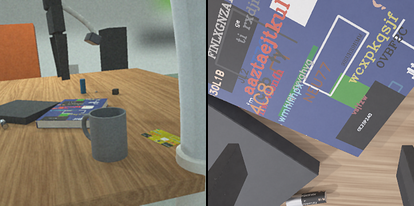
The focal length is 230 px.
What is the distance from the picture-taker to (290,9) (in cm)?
17.2

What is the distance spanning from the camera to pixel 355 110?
20.8 centimetres

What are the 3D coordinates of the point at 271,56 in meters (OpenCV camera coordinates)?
(-0.031, -0.037, 0.191)

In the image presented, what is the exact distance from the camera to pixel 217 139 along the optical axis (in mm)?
241

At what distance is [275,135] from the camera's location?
252 millimetres

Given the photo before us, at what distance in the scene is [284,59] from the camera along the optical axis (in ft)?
0.628

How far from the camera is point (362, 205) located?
305 mm

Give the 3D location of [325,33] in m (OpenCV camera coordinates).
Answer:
(0.011, -0.053, 0.177)

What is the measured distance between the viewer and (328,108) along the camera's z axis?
0.689 ft

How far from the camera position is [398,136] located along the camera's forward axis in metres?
0.244

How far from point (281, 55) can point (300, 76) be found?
0.023m

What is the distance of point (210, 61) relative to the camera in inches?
7.84

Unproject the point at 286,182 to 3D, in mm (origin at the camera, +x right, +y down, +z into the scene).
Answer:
(-27, 88, 263)
